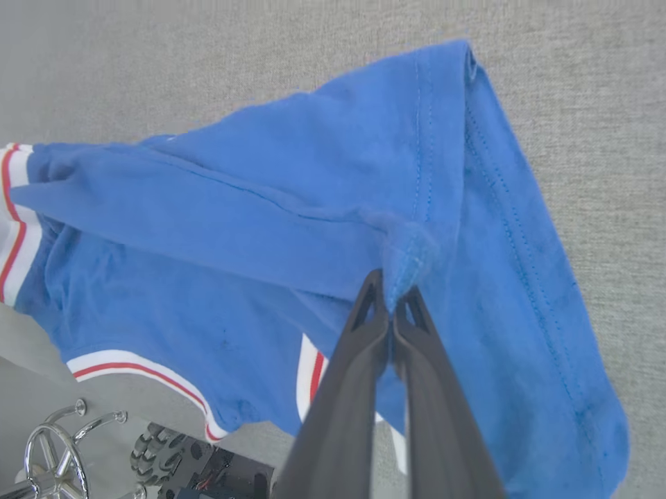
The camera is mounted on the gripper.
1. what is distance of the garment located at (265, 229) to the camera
15.7 centimetres
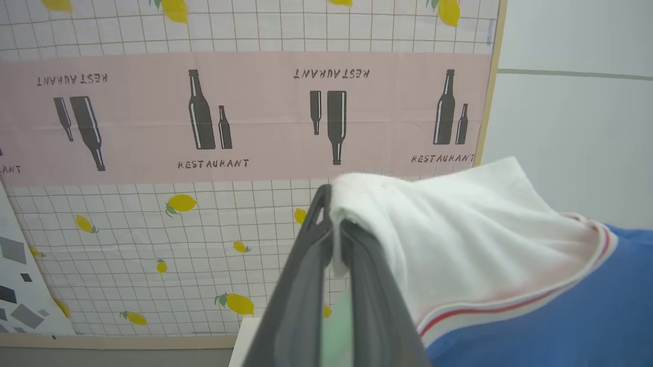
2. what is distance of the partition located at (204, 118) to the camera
57.5 centimetres
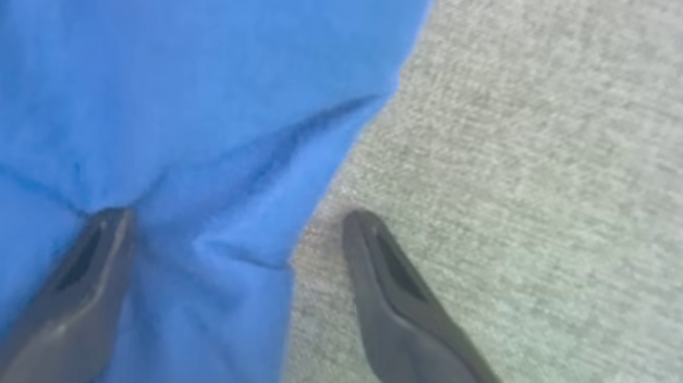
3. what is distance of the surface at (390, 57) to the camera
10.2 centimetres
